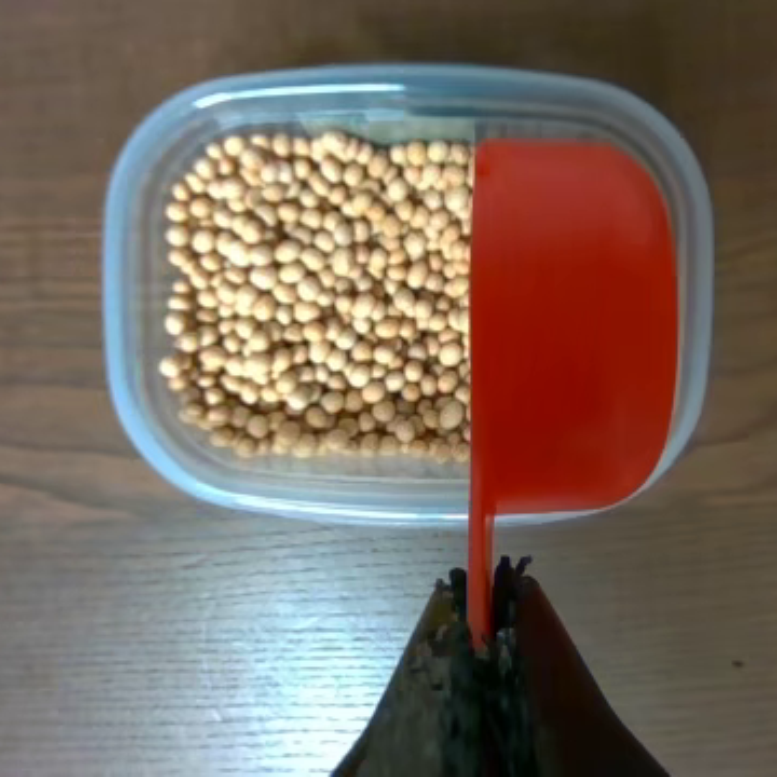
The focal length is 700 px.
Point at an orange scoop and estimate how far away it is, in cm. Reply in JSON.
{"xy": [575, 294], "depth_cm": 9.1}
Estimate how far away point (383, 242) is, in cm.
20.4
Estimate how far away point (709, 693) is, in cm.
26.7
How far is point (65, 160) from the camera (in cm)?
25.4
